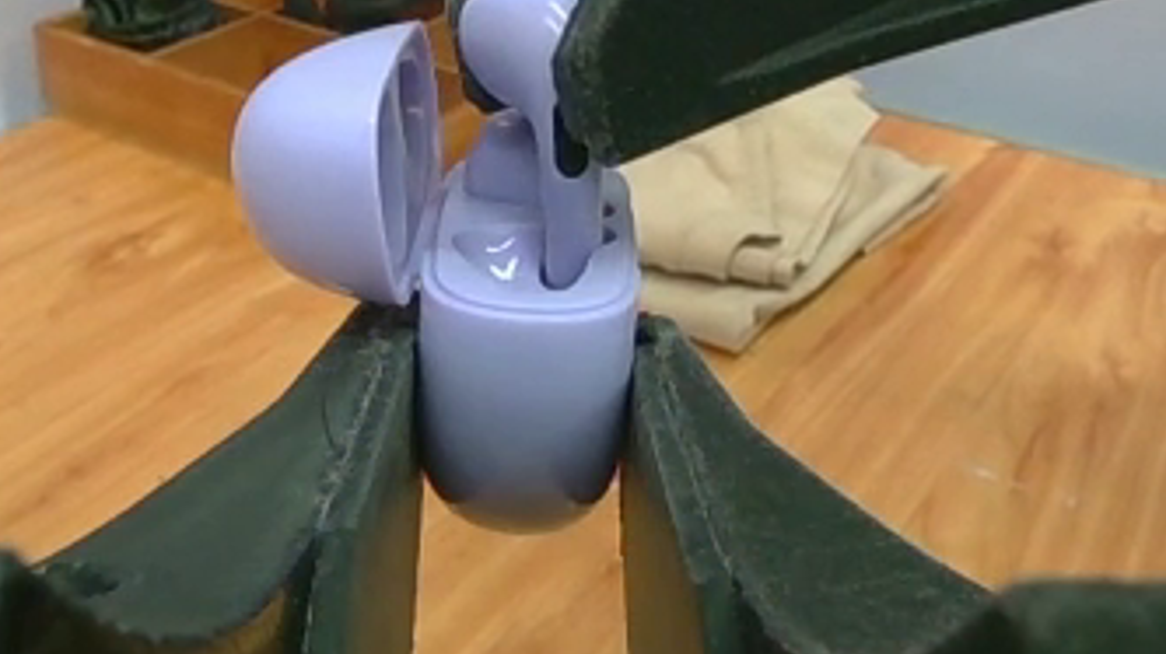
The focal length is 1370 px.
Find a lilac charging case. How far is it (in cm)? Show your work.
Location: (348, 194)
Edge pixels: (327, 48), (618, 460)
Span in pixels = √((618 − 327)² + (460 − 48)²) = 504 px
Actual span ≈ 4.6 cm
Depth = focal length × actual span / span in pixels = 1370 × 4.6 / 504 = 12.5 cm
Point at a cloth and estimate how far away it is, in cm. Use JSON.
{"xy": [754, 211], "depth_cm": 61.6}
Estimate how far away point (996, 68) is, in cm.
83.8
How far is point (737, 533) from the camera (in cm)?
8.5
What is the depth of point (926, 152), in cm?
73.8
